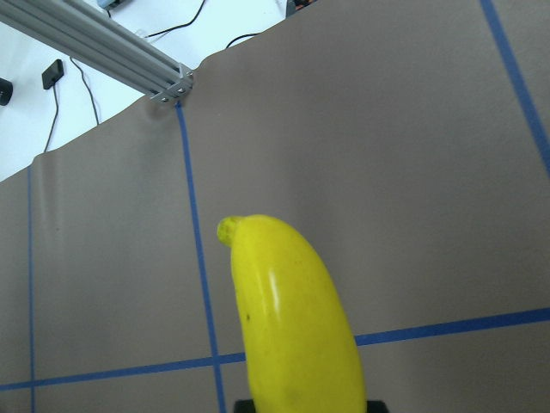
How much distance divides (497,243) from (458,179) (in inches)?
2.61

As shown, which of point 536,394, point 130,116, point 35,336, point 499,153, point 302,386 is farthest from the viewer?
point 35,336

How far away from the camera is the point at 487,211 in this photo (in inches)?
13.94

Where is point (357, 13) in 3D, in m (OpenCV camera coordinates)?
(0.095, -0.220, 0.454)

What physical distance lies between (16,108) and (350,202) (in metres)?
1.071

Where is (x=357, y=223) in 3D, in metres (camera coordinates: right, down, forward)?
(0.087, 0.019, 0.417)

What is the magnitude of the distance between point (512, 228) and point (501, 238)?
0.041 feet

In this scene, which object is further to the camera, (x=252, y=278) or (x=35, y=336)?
(x=35, y=336)

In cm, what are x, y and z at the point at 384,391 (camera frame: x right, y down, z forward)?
(10.4, 17.7, 37.6)

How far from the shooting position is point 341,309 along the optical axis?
0.149 metres

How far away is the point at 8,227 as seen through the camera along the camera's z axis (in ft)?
2.656

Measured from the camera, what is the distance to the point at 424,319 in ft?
1.207

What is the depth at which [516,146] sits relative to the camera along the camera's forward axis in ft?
1.147

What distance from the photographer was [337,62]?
459 millimetres

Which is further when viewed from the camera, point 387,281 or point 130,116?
point 130,116

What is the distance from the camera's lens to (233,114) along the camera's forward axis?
0.531m

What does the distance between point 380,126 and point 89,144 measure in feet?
1.697

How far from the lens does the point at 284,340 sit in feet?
0.440

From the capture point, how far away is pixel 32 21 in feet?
1.387

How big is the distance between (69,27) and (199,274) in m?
0.328

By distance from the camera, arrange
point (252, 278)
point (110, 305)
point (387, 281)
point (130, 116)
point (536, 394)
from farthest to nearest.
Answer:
point (130, 116)
point (110, 305)
point (387, 281)
point (536, 394)
point (252, 278)

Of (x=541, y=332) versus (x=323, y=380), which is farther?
(x=541, y=332)

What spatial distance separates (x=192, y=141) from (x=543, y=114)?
1.357ft
